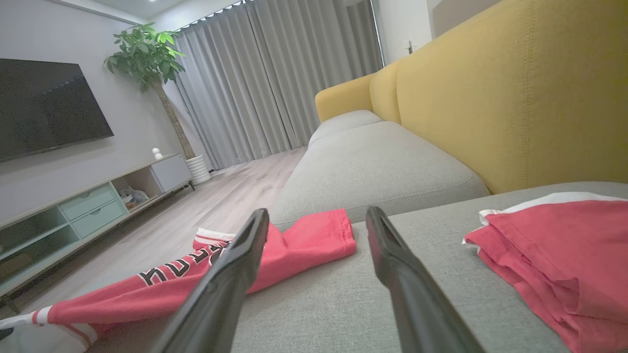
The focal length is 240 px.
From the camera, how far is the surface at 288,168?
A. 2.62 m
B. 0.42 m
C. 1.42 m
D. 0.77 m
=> A.
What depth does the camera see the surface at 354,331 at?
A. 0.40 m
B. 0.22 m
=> B.
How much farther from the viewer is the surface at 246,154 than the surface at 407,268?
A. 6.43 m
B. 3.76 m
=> B.
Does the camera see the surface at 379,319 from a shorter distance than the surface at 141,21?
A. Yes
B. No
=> A.
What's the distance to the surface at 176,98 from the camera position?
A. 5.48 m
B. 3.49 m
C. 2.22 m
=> B.
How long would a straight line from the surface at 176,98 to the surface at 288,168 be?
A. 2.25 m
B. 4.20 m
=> A.
